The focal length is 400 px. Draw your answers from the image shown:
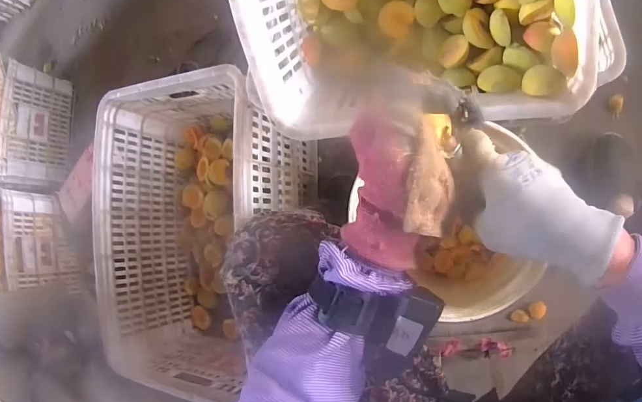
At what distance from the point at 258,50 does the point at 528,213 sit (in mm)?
310

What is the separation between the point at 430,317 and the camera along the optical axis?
28.6cm

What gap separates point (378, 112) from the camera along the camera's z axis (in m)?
0.270

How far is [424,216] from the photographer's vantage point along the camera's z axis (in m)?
0.266

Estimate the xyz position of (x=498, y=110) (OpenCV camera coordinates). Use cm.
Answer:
(17.5, -8.9, 36.0)

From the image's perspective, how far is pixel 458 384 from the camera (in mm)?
706

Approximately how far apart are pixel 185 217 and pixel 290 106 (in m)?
0.502

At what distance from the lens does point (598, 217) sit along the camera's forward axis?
221mm

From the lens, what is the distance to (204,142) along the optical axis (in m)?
0.793

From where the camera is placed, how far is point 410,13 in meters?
0.445

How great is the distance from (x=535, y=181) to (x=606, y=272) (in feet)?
0.268

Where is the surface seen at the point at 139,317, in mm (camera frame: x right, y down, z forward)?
(-373, 239, 727)

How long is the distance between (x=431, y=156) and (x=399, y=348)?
5.82 inches

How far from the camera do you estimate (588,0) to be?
0.278 metres

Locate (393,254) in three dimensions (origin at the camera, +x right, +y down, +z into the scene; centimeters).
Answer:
(5.1, 3.9, 28.5)

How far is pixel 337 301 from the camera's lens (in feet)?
0.961
